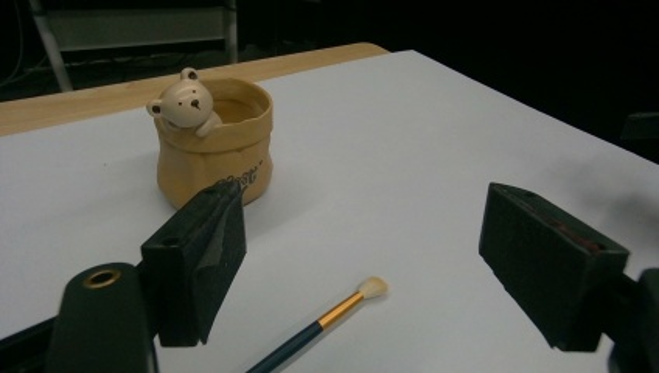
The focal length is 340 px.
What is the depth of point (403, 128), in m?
0.40
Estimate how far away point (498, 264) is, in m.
0.09
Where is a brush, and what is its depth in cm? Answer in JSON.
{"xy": [372, 289], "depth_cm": 22.1}
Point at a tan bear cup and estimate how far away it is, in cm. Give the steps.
Location: (213, 140)
Endpoints: (159, 139), (269, 134)
Apparent size = √((269 − 159)² + (139 − 134)²) = 110 px
Physical size ≈ 7.1 cm
Depth = focal length × physical size ÷ apparent size = 340 × 7.1 ÷ 110 = 21.9 cm
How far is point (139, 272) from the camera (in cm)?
6.5
